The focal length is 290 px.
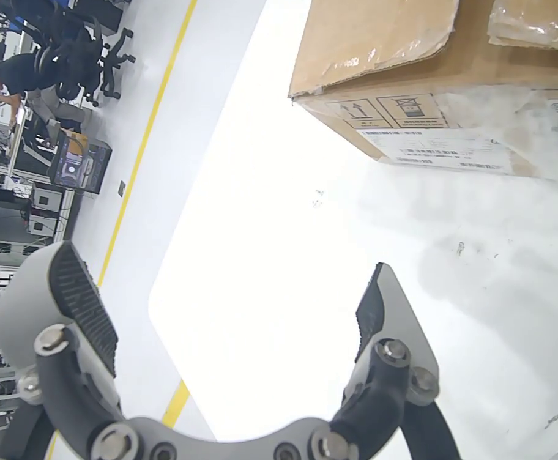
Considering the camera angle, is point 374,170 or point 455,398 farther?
point 374,170

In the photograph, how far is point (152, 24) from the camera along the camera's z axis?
2.395 metres

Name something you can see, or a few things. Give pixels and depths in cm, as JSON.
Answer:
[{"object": "box", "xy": [399, 18], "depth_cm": 18.9}]

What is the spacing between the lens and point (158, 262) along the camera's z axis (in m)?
1.791

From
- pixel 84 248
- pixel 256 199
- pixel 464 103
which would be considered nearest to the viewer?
pixel 464 103

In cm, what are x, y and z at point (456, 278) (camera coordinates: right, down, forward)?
(16.5, 4.6, 29.5)

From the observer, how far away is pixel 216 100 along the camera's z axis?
165.8 centimetres

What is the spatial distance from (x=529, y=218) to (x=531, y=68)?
16.5 cm

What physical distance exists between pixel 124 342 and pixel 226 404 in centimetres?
191.2

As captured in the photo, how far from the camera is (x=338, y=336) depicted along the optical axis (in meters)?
0.357

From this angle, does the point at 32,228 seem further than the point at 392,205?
Yes

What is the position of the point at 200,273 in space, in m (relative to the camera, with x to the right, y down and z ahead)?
(-0.147, 0.081, 0.539)

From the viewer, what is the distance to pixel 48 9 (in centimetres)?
210.6

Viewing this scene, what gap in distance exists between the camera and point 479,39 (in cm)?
16.5

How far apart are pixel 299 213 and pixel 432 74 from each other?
0.254m

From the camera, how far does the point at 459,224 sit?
0.302m

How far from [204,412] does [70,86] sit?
3.322 meters

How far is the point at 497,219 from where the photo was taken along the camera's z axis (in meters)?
0.284
